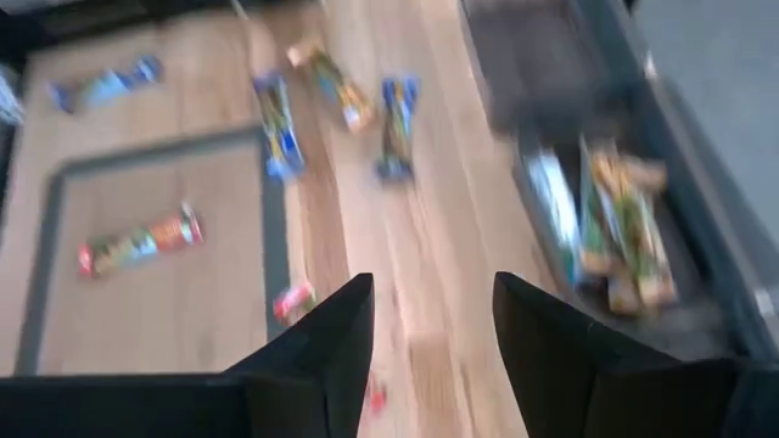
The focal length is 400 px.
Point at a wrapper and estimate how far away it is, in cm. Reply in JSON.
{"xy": [110, 253], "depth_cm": 42.9}
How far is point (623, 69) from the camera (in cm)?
39.9
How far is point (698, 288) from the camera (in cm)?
34.4
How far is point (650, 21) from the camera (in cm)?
146.8
